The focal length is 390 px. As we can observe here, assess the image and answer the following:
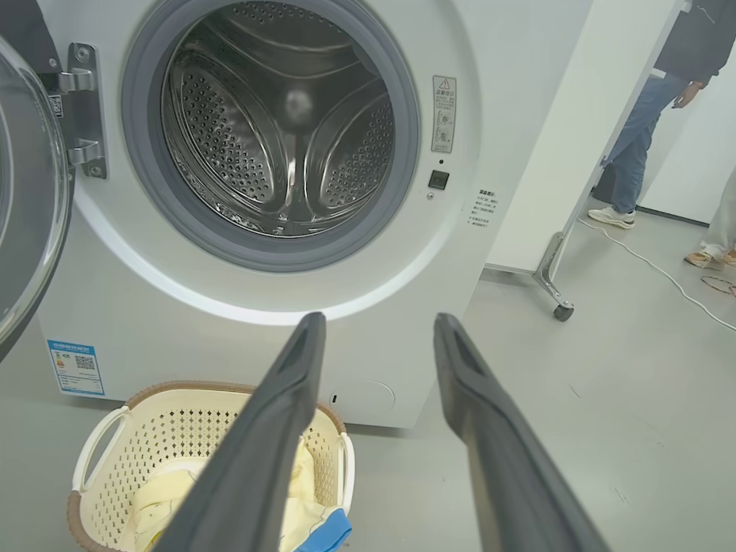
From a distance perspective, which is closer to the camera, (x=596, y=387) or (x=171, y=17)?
(x=171, y=17)

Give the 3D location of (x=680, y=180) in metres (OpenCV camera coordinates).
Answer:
(2.327, -0.710, 2.779)

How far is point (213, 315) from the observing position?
21.31 inches

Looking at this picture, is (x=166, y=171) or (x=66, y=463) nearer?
(x=166, y=171)

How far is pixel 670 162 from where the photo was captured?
271.7 cm

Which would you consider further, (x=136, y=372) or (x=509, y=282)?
(x=509, y=282)

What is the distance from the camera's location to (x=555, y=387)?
3.089 ft

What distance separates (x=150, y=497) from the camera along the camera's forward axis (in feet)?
1.606

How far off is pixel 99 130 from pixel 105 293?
8.29 inches

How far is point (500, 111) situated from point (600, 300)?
126.7cm

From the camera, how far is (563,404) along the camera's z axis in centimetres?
89.6

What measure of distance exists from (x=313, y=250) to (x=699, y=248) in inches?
112.36

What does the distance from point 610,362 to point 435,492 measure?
29.31 inches

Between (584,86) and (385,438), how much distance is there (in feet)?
3.487

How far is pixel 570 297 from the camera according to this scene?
1.402 meters

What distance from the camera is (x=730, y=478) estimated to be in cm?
79.2

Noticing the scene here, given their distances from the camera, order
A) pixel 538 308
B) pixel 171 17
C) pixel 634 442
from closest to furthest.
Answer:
pixel 171 17
pixel 634 442
pixel 538 308

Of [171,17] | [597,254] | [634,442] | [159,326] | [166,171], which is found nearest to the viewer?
[171,17]

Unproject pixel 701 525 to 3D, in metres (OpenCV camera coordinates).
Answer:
(0.611, 0.458, 0.679)

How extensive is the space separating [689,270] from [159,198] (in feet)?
8.060

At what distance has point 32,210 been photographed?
0.342 metres

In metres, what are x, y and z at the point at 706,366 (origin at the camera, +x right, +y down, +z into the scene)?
(1.051, 0.284, 1.164)

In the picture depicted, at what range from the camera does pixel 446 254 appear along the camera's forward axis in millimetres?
514
